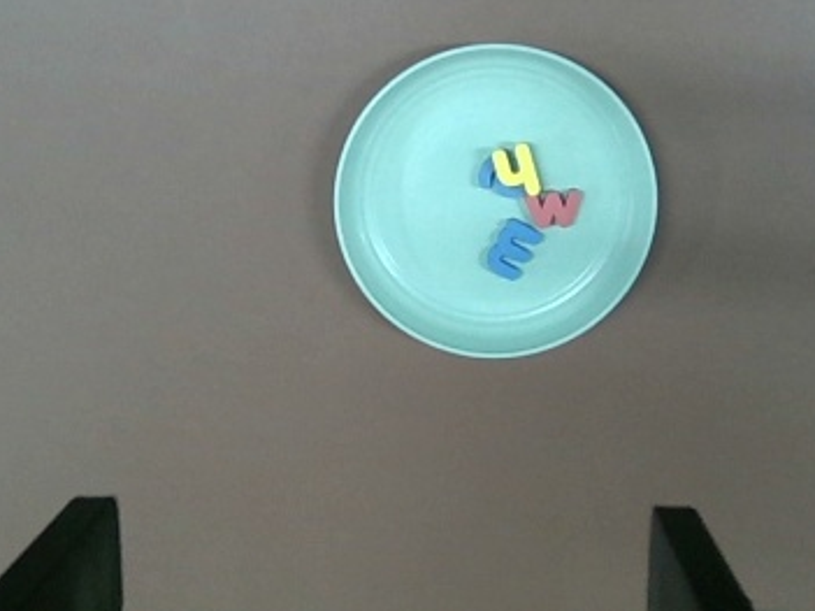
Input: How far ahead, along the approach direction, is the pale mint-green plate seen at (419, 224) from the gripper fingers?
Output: 422 millimeters.
